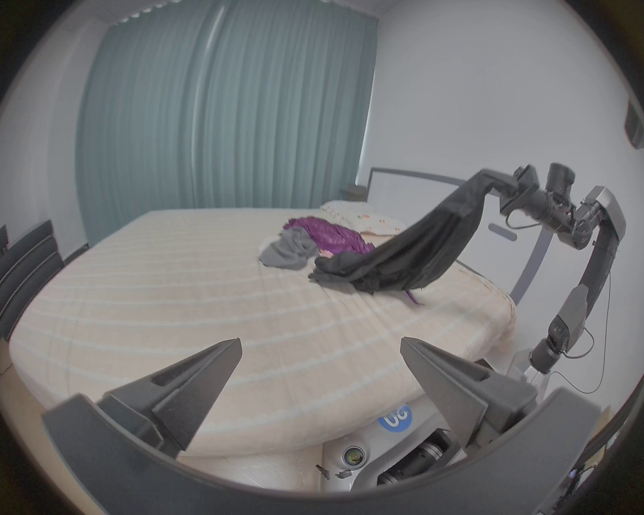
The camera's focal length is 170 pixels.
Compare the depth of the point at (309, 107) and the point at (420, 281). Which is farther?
point at (309, 107)
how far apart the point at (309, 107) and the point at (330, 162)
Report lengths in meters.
0.60
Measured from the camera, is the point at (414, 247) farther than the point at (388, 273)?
No.
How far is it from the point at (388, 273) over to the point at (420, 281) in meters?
0.09
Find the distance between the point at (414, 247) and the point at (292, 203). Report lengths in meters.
1.59
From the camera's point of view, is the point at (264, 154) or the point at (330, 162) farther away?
point at (330, 162)
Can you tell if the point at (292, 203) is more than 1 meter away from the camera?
Yes.
